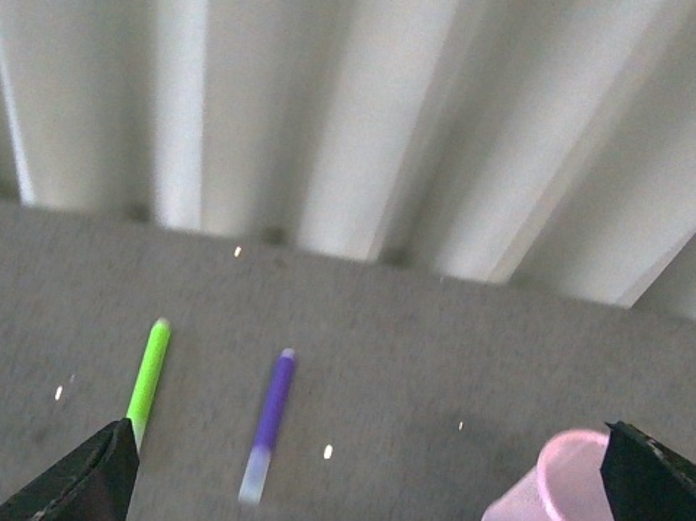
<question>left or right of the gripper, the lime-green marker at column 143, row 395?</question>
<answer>left</answer>
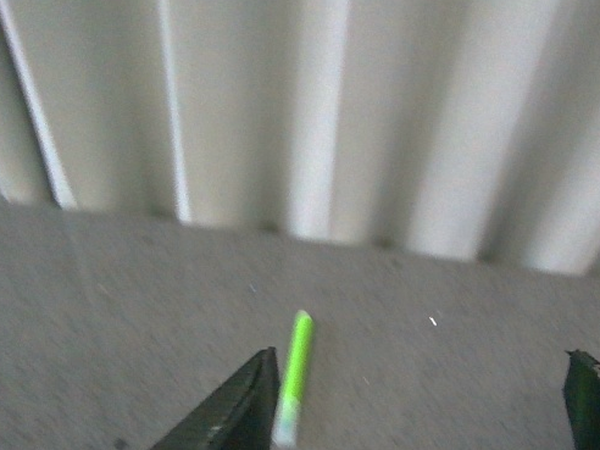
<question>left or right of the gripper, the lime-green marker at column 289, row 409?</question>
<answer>left</answer>
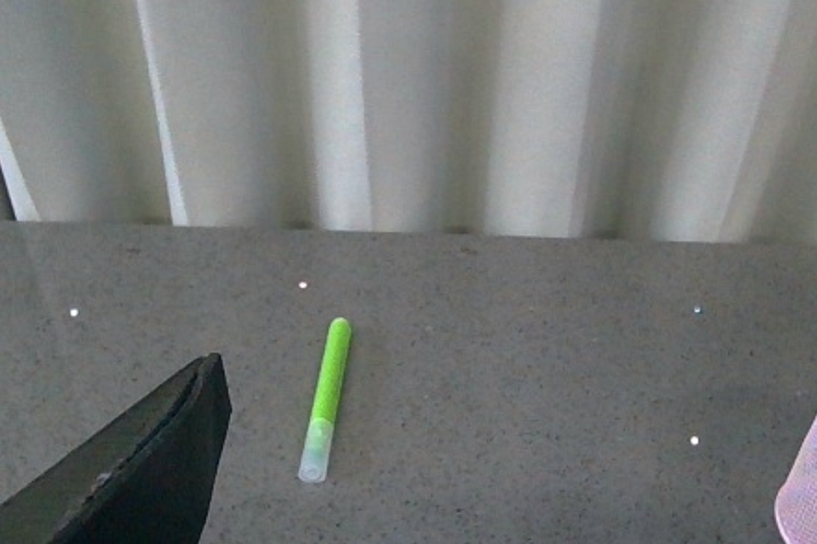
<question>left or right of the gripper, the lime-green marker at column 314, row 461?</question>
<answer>left</answer>
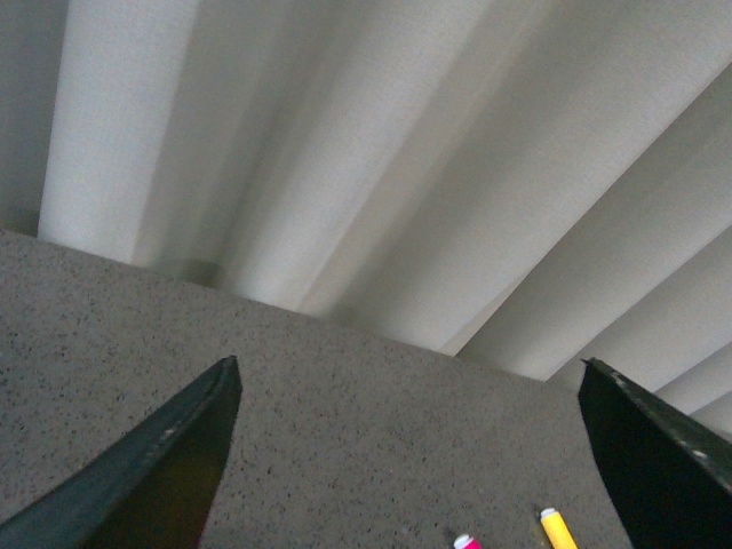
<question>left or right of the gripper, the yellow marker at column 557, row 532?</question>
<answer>right</answer>
